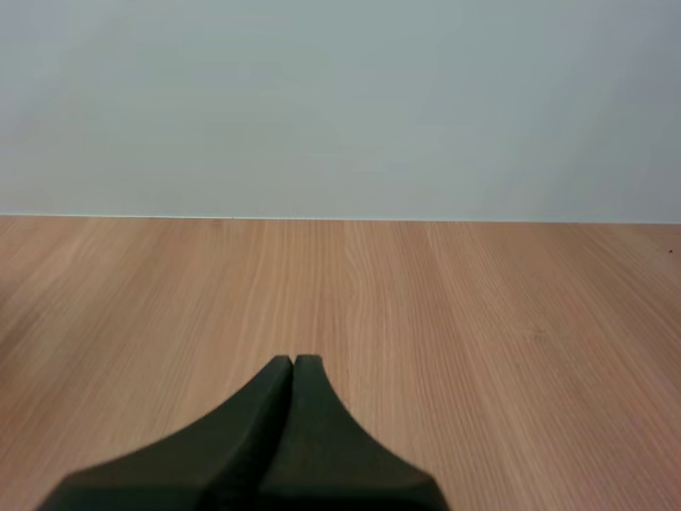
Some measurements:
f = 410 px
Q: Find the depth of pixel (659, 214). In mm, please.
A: Roughly 442 mm from the viewpoint.
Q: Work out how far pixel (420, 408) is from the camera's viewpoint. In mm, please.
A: Close to 254 mm.
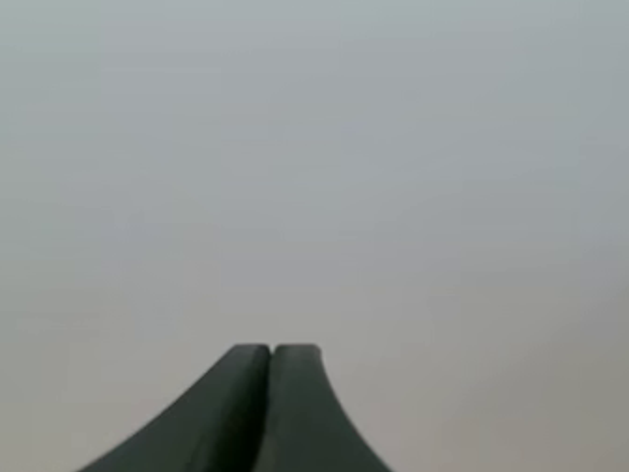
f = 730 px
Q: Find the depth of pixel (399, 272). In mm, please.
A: Roughly 422 mm from the viewpoint.
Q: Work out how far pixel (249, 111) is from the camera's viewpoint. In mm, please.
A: Close to 406 mm.
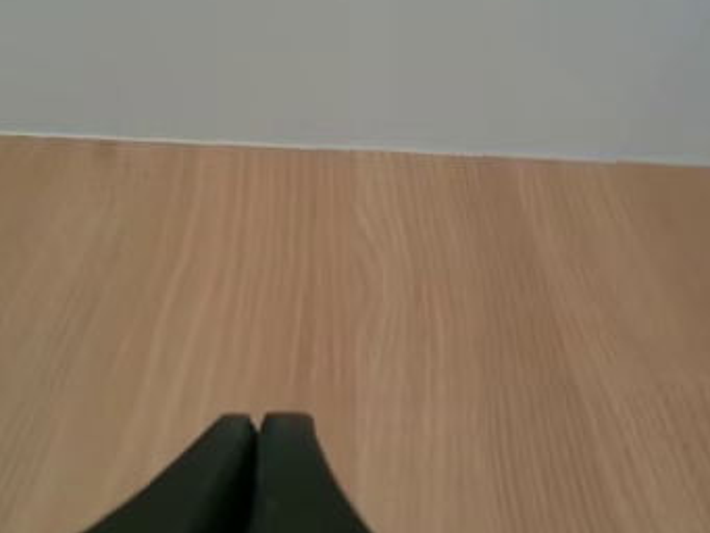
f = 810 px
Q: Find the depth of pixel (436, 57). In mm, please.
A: Roughly 402 mm from the viewpoint.
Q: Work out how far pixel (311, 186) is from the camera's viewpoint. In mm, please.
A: Close to 404 mm.
